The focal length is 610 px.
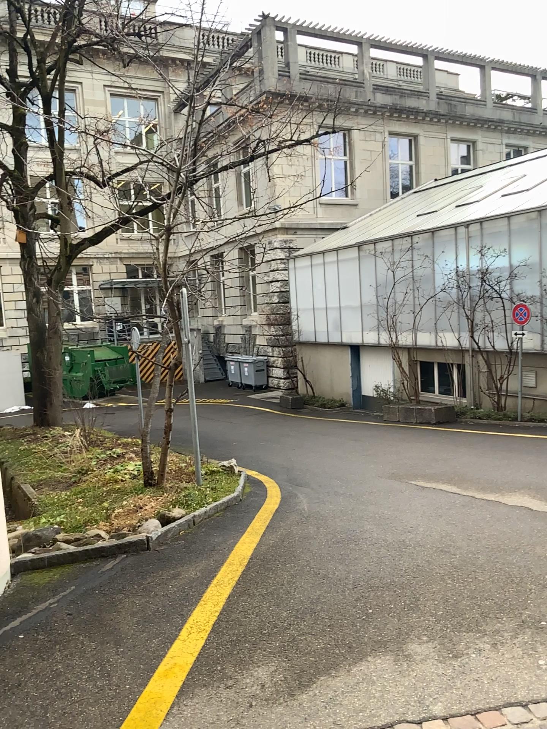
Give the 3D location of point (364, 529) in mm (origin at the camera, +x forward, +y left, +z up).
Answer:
(4781, -728, -1366)

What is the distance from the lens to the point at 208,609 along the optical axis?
3.35m

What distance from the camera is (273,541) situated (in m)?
4.65

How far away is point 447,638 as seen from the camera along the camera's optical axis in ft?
9.70

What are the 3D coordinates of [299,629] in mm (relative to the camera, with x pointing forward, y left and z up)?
(3117, -138, -1403)

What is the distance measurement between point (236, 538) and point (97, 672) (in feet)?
6.29

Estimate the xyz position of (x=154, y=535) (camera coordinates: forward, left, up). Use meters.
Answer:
(4.69, 0.92, -1.38)

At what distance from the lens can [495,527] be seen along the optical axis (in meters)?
4.70

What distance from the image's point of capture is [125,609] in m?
3.42

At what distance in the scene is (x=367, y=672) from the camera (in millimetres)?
2684

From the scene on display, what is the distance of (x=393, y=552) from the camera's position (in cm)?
423

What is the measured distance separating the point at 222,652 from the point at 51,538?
2.14 meters

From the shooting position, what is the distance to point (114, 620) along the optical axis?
3283mm

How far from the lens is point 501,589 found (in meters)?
3.53

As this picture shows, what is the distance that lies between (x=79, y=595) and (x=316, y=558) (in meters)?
1.57
